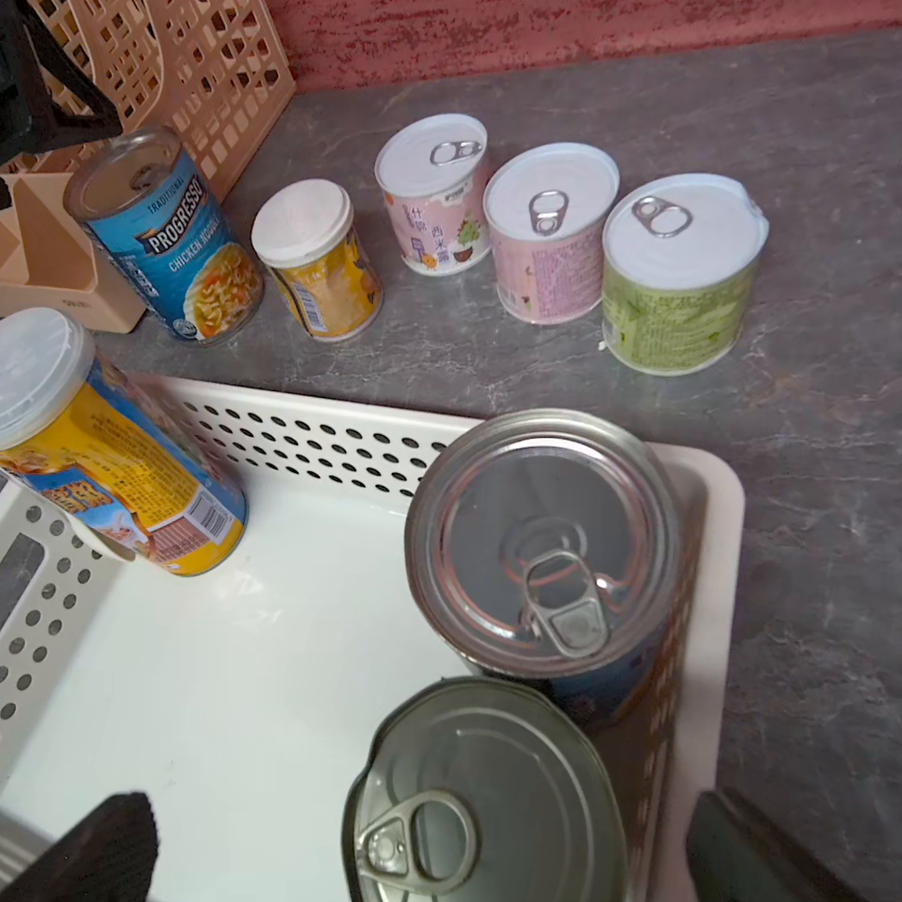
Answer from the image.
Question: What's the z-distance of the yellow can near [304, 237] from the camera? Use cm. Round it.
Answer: It's 35 cm away.

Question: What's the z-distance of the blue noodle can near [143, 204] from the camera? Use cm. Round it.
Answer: It's 36 cm away.

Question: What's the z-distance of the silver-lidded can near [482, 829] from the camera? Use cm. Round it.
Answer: It's 15 cm away.

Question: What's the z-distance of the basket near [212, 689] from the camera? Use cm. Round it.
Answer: It's 31 cm away.

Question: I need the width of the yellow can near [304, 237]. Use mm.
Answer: Around 57 mm across.

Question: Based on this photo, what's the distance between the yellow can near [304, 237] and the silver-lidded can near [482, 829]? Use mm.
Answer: 315 mm or so.

